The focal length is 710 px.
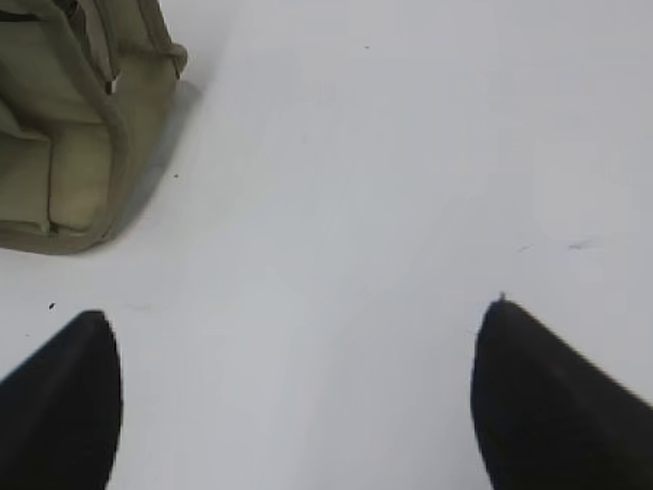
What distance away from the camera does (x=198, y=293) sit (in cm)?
31.5

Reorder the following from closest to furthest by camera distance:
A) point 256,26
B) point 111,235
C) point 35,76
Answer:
point 35,76 → point 111,235 → point 256,26

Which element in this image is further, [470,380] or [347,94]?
[347,94]

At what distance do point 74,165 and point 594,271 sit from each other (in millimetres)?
232

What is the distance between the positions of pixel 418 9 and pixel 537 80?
8.4 cm

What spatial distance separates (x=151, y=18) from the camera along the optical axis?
338 millimetres

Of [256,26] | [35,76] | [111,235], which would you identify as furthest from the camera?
[256,26]

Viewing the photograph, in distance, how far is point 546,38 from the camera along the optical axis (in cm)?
39.8

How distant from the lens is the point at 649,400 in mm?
287

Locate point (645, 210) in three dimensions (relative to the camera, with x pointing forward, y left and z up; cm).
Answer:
(33.5, -14.7, 1.6)

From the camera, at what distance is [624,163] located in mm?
350

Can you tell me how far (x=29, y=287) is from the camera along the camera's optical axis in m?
0.32

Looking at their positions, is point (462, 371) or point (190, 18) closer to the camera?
point (462, 371)

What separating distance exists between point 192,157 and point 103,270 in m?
0.07

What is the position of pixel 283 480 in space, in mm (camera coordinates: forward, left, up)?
(273, 16, -89)

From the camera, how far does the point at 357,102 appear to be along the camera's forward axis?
14.76 inches

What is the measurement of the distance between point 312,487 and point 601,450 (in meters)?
0.21

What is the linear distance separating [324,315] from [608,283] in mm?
124

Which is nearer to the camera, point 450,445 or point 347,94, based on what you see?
point 450,445

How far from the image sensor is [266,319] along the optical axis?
308 mm

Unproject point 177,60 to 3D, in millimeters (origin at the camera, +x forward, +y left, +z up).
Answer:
(367, 78, 97)

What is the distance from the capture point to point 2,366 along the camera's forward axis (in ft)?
0.98

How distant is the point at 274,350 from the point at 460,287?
8.6 centimetres
